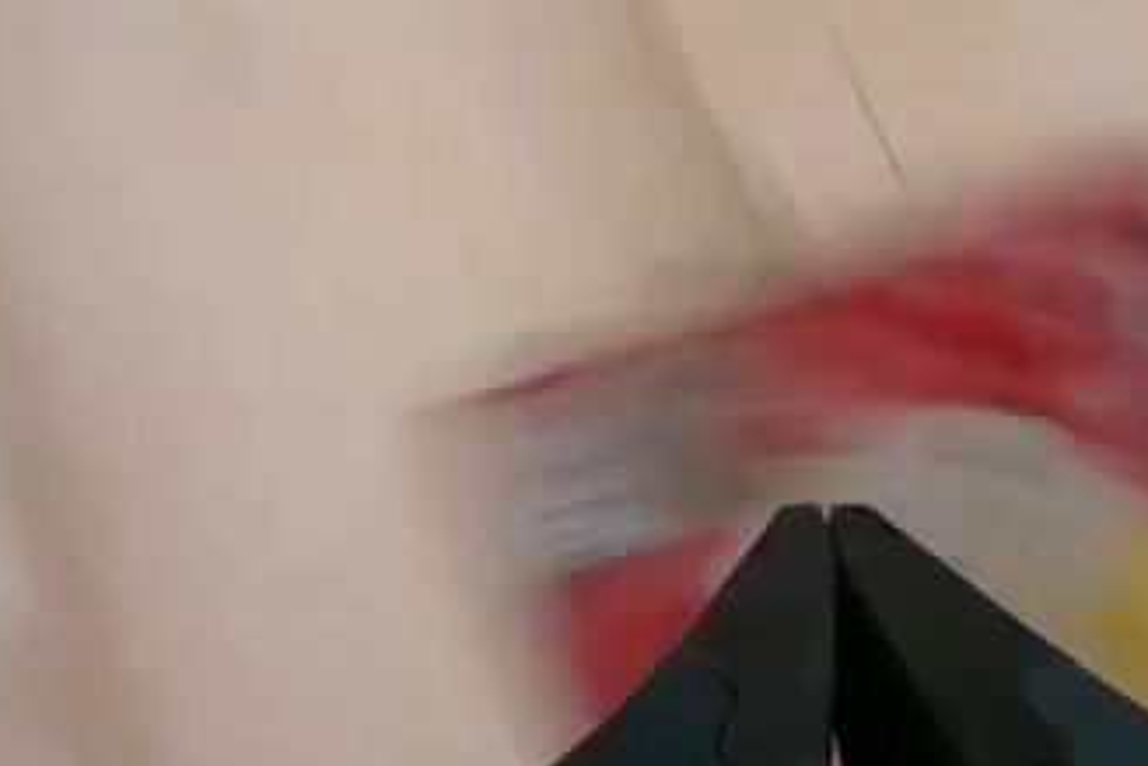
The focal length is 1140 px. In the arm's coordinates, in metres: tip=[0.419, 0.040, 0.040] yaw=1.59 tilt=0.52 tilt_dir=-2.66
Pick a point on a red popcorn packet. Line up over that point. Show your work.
Red popcorn packet: at (999, 386)
Going straight down, the gripper lands at: (889, 523)
Gap right in the image ≈ 0.015 m
Gap up in the image ≈ 0.018 m
Image right, in the arm's axes = (cos(yaw), sin(yaw)) = (cos(1.59), sin(1.59)) = (-0.019, 1.000)
Image up, in the arm's axes = (-sin(yaw), cos(yaw)) = (-1.000, -0.019)
Move = gap right × image right + gap up × image up = 0.015 × (-0.019, 1.000) + 0.018 × (-1.000, -0.019) = (-0.018, 0.015) m
Target = tip + move = (0.419, 0.040) + (-0.018, 0.015) = (0.401, 0.055) m
Length of the move = √((-0.018)² + 0.015²) = 0.023 m
Lined up before the move (within 0.02 m)? 0.023 ≥ 0.02, so no
